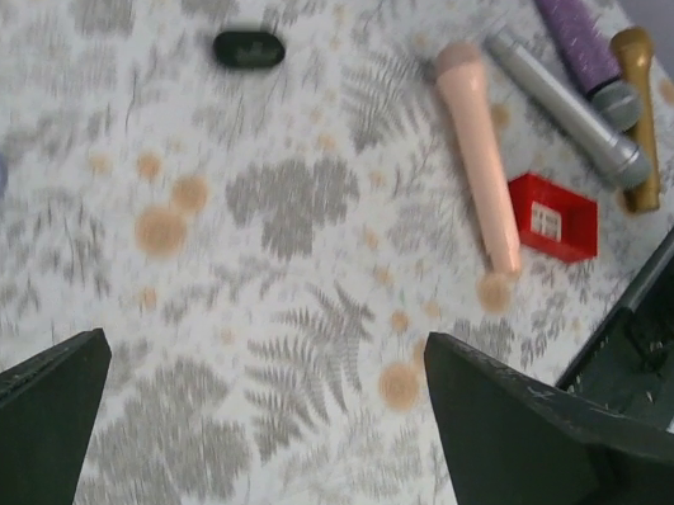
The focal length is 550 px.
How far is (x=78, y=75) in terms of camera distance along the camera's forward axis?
41.0cm

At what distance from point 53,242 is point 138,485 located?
180mm

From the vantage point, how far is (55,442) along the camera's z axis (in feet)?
0.35

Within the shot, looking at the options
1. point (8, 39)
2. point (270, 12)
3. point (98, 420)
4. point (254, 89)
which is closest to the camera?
point (98, 420)

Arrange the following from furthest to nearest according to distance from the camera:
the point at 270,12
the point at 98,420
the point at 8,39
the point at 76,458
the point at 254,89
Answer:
the point at 270,12 > the point at 254,89 > the point at 8,39 > the point at 98,420 > the point at 76,458

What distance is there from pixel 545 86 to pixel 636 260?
8.97 inches

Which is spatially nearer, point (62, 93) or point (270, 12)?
point (62, 93)

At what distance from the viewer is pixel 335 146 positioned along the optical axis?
1.678ft

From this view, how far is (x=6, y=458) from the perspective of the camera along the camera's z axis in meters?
0.09

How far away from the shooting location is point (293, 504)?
40.2 centimetres

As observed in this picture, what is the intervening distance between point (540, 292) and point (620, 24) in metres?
0.45

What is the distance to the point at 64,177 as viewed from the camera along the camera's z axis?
38.4 cm

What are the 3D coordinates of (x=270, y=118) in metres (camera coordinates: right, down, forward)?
(-0.060, -0.118, 0.486)

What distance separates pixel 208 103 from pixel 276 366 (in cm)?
22.7

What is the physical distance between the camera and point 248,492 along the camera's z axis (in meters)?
0.39

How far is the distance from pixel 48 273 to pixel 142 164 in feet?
0.37

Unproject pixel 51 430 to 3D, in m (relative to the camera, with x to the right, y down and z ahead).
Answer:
(-0.059, 0.037, 0.105)

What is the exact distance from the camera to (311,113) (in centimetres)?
50.9

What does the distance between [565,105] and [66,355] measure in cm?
64.5

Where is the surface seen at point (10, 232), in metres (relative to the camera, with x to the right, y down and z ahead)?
(-0.228, -0.014, 0.356)

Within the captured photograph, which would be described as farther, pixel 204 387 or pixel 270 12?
pixel 270 12

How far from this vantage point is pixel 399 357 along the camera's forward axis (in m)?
0.48

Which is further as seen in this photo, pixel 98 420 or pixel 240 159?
pixel 240 159
